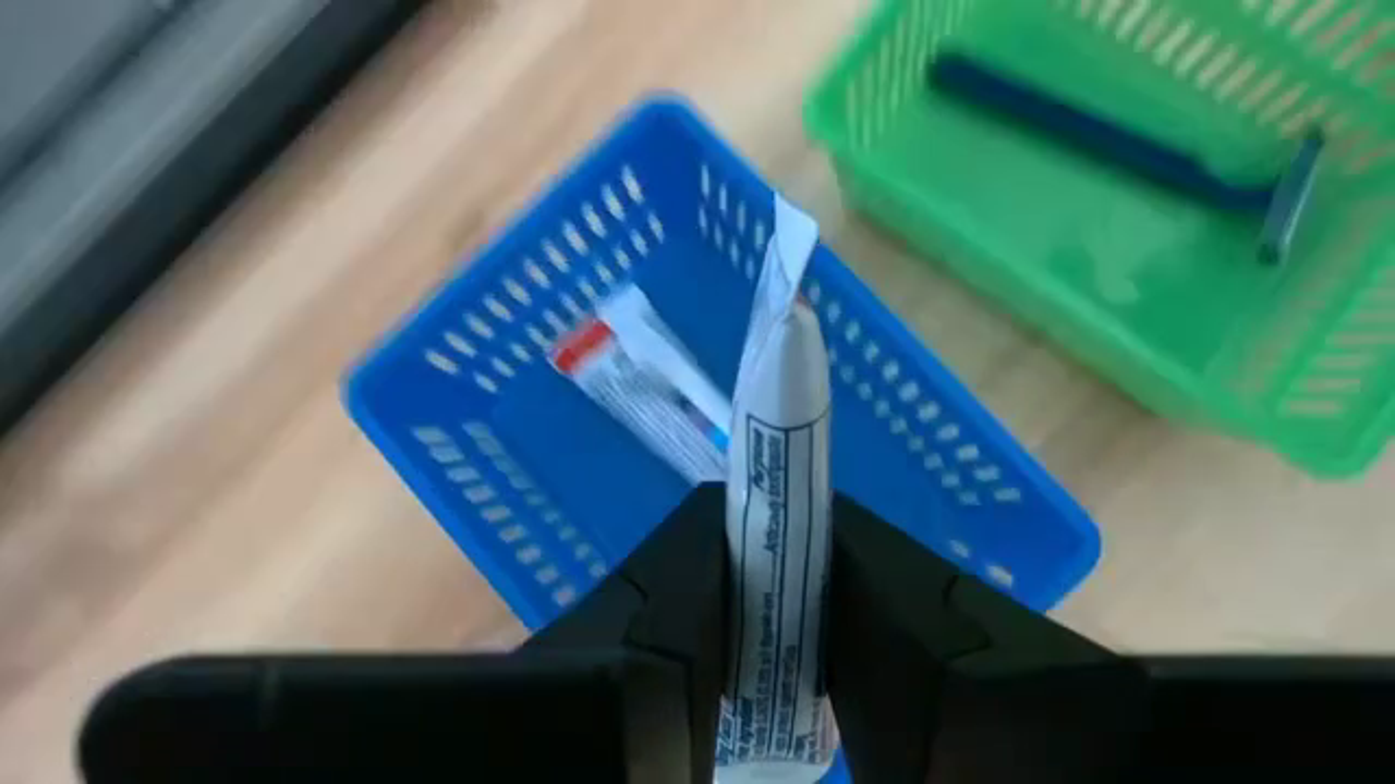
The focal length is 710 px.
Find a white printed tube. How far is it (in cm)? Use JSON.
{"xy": [777, 737], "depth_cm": 8.8}
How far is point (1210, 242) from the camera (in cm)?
21.3
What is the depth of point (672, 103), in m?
0.171
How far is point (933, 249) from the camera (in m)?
0.199
